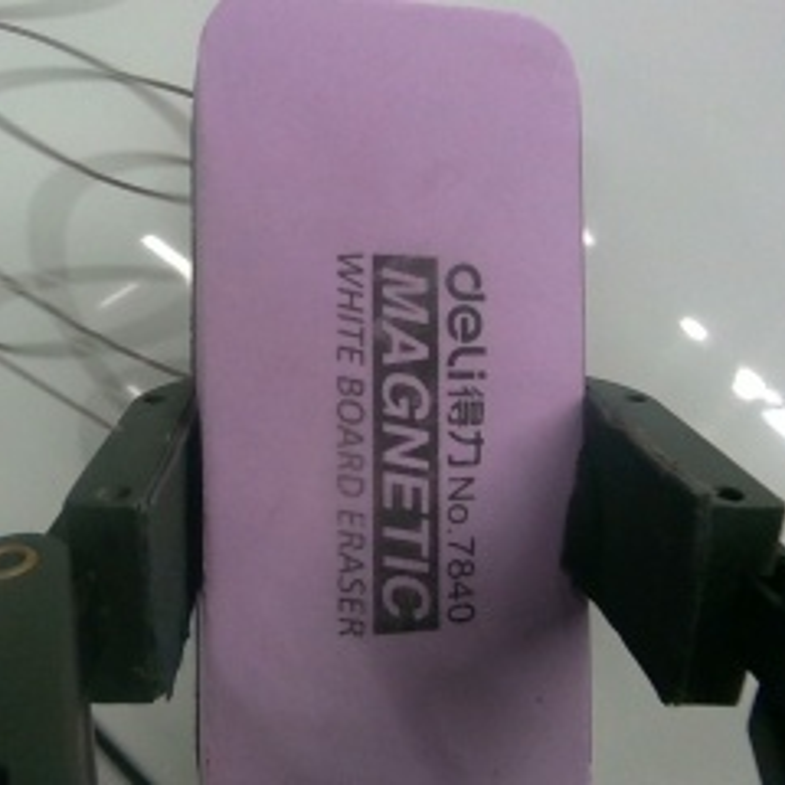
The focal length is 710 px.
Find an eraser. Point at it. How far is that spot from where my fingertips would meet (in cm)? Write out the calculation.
Where the fingertips would meet: pixel (378, 433), depth ≈ 11.2 cm
Eraser: pixel (387, 217), depth ≈ 8.2 cm
Ahead = object depth - fingertip depth = 8.2 - 11.2 = -3.0 cm
Right of the fingertips ≈ -0.1 cm
Down from the fingertips ≈ -2.7 cm
Total distance = √(ahead² + right² + down²) = √((-3.0)² + (-0.1)² + (-2.7)²) = 4.0 cm
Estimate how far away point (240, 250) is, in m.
0.081
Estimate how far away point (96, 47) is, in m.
0.133
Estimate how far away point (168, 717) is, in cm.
11.4
